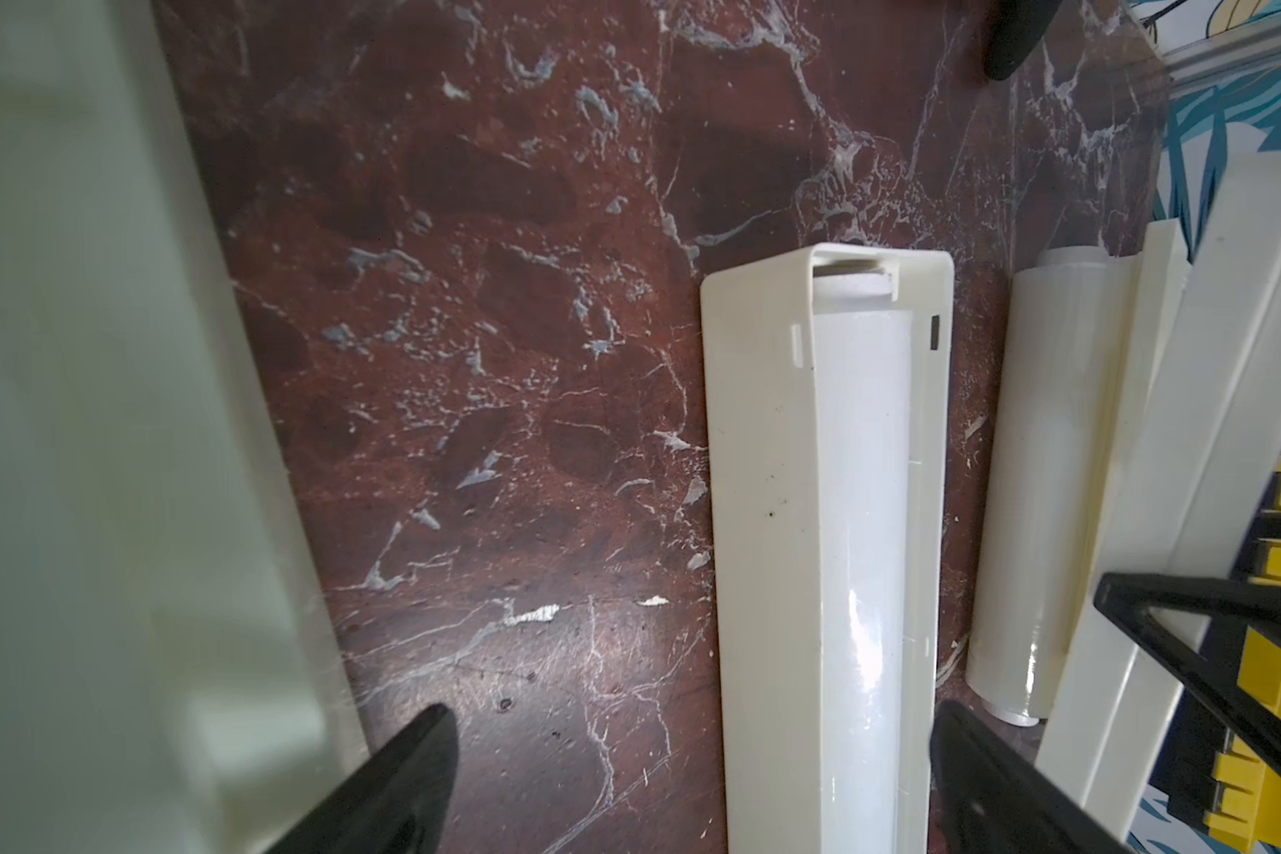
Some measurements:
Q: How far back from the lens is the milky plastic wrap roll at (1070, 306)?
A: That's 334mm.
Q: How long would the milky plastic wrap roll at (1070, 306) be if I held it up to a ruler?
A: It measures roughly 322mm.
